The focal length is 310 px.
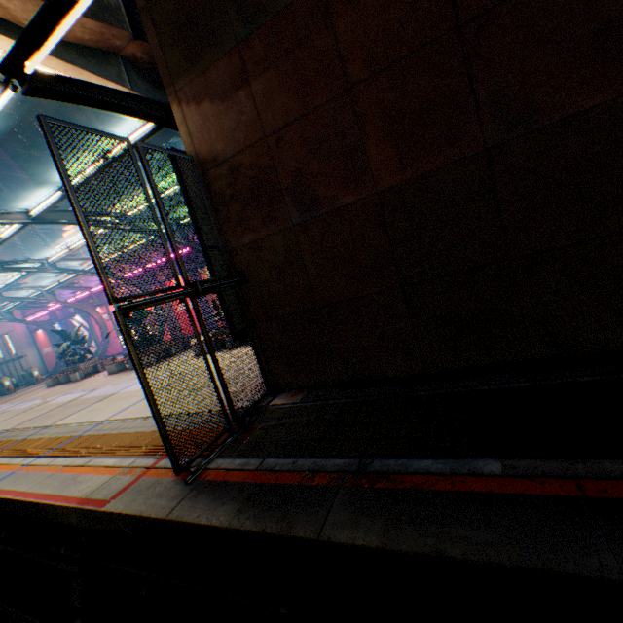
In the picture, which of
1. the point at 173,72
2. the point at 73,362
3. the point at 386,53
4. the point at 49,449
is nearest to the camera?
the point at 386,53

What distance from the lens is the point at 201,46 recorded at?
17.5 feet

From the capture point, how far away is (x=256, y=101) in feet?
17.0

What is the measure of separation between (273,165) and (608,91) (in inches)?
173

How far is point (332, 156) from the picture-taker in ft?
16.1

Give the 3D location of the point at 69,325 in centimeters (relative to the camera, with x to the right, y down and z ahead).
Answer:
(-2344, 137, 3019)

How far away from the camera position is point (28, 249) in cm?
3512

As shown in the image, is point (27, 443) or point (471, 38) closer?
point (471, 38)

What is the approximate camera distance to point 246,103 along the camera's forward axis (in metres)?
5.25

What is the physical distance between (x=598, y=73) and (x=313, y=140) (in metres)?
3.50

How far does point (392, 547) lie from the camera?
7.86 feet

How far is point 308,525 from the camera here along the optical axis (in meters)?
2.86

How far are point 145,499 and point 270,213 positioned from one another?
469cm

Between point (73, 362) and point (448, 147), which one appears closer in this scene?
point (448, 147)

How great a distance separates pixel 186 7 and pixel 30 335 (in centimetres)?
4034

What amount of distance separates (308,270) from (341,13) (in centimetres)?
368

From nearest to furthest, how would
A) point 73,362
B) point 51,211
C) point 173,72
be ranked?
point 173,72 → point 51,211 → point 73,362

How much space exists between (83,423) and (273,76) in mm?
9797

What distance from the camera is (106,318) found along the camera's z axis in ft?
89.8

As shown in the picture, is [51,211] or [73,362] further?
[73,362]

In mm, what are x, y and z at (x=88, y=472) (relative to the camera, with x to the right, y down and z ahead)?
(-3919, 2826, 5465)

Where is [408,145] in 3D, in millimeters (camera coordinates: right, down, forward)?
(1380, -2364, 4438)

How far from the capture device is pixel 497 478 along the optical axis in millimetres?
2727
